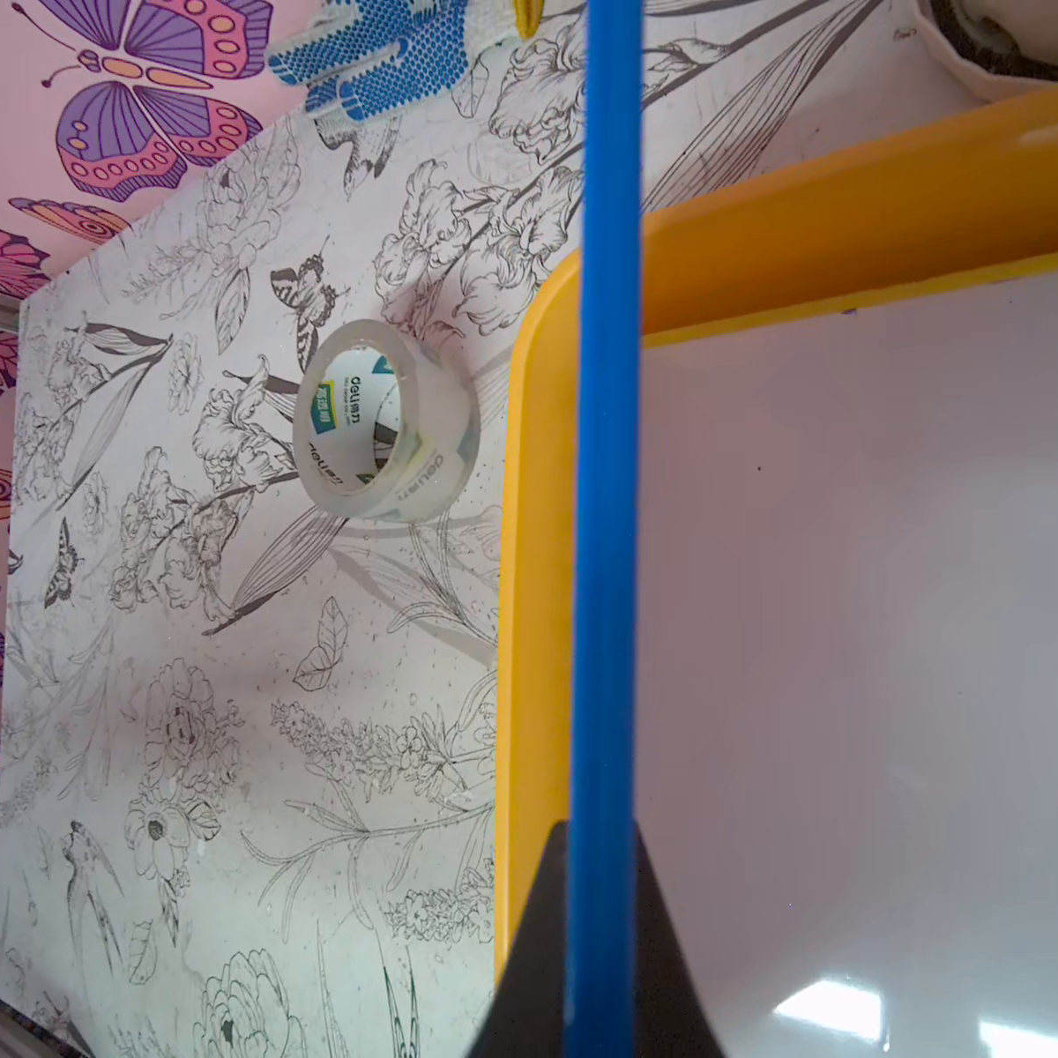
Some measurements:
Q: The tape roll located at [395, 482] — how wide is it in reality? Reply in plain English.
A: Probably around 11.0 cm.
